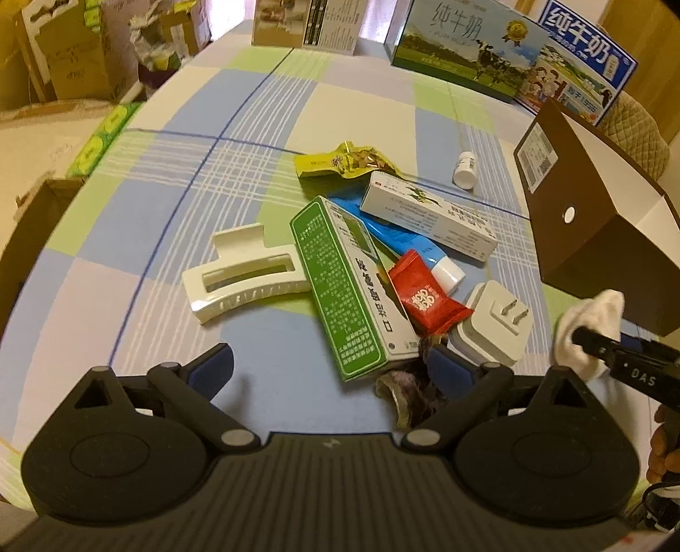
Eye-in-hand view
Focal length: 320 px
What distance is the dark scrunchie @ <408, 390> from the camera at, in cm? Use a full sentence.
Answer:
From the lens, the dark scrunchie @ <408, 390> is about 16.7 cm away.
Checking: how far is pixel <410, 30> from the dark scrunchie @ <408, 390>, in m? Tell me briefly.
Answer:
Straight-line distance, pixel <410, 30> to the dark scrunchie @ <408, 390>: 0.550 m.
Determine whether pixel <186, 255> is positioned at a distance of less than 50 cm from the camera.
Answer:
Yes
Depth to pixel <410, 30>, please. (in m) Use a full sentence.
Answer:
Pixel <410, 30> has a depth from the camera of 0.419 m.
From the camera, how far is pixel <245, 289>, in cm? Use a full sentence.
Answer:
Looking through the camera, pixel <245, 289> is about 19.4 cm away.
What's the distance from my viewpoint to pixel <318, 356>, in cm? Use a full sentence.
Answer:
From the lens, pixel <318, 356> is about 20.8 cm away.
